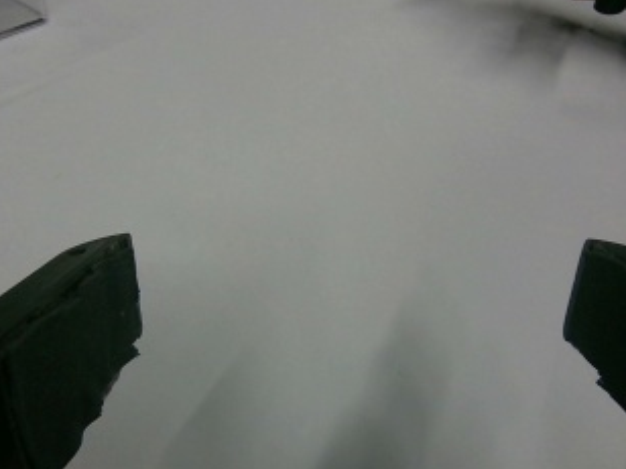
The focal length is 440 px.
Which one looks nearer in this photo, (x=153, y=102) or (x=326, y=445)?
(x=326, y=445)

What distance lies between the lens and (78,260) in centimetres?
7.6

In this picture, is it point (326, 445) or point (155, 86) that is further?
point (155, 86)

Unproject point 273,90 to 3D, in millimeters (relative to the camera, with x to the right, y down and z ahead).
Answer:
(-20, -74, 227)

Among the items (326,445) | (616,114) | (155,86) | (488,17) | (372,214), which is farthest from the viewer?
(488,17)

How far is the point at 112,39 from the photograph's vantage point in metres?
0.227

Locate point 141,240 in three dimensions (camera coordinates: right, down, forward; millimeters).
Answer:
(-59, 2, 152)

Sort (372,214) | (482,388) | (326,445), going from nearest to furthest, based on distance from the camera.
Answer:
(326,445) → (482,388) → (372,214)

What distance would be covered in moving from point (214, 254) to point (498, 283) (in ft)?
0.363

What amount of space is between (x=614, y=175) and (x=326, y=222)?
7.07 inches

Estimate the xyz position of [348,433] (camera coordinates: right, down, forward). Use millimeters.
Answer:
(10, 57, 125)

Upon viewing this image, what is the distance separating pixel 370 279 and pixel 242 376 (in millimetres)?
59

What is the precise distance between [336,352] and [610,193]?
186 mm

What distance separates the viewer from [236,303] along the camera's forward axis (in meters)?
0.144

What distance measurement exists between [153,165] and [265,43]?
12.2 cm

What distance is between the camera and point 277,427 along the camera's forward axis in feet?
0.400

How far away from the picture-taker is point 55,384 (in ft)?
0.205

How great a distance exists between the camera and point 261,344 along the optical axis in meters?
0.137

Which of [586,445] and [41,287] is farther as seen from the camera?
[586,445]

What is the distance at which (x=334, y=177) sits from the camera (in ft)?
0.636

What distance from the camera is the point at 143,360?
12.5cm

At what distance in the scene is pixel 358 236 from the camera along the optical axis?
0.573 ft

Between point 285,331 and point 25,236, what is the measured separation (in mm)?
91
